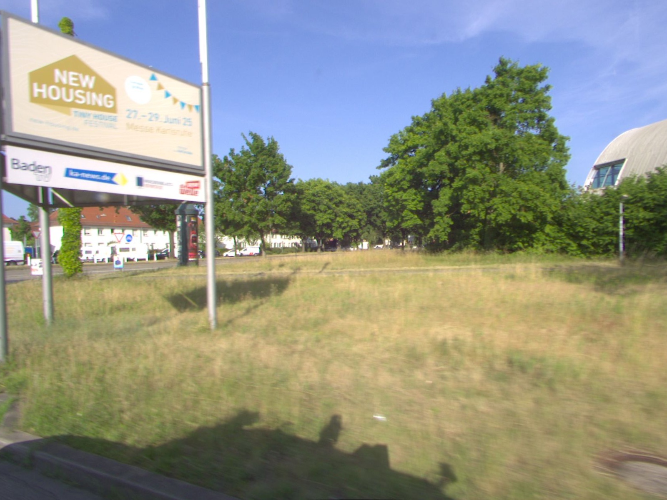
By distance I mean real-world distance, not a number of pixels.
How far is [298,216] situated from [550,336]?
132ft

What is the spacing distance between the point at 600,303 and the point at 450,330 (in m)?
4.81

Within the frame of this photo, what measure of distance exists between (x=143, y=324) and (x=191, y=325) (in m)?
1.04

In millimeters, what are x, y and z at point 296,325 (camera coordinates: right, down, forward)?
(-733, 1447, 8166)

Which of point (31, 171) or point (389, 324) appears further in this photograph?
point (389, 324)

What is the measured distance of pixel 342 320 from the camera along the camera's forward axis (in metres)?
8.53

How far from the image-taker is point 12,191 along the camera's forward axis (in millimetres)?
6129

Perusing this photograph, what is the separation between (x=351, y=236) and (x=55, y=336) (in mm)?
45896

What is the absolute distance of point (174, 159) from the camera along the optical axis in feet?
24.2

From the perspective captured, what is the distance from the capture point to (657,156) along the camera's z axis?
137 ft

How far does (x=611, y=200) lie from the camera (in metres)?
22.0

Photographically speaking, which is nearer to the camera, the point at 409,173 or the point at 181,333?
the point at 181,333

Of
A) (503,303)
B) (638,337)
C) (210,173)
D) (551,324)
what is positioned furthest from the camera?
(503,303)

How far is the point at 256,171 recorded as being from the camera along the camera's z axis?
124 feet

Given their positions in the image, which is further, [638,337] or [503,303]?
[503,303]

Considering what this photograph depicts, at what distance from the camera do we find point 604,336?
256 inches

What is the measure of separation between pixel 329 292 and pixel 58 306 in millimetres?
6894

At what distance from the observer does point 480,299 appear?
33.6ft

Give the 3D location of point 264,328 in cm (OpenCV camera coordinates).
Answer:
(-130, 144, 783)

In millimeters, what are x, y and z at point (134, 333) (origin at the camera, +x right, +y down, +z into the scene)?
(-3313, 1354, 7003)

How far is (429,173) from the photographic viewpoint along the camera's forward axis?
3078 centimetres

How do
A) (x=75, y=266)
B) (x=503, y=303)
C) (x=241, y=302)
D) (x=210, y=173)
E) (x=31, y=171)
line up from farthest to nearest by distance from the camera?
(x=75, y=266) > (x=241, y=302) > (x=503, y=303) > (x=210, y=173) > (x=31, y=171)

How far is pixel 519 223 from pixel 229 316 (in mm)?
22883
